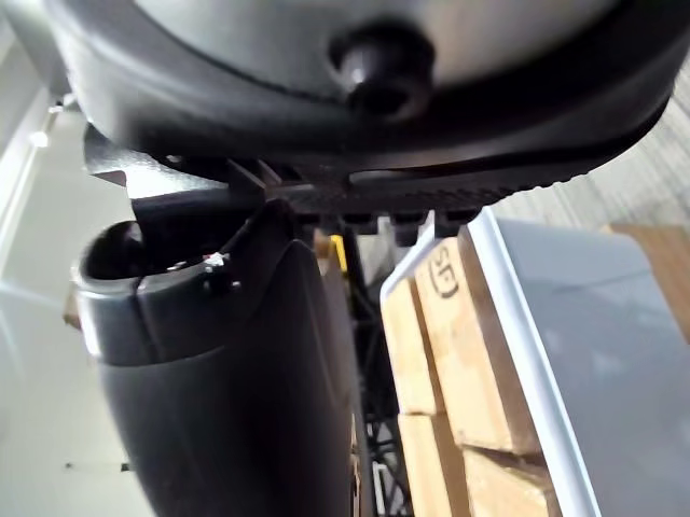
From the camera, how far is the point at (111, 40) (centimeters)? 5 centimeters
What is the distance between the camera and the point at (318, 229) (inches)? 3 inches
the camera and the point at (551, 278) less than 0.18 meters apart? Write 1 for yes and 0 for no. 0
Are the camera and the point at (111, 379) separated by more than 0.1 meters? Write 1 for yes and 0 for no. 0
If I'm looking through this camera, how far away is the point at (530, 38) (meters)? 0.05 meters
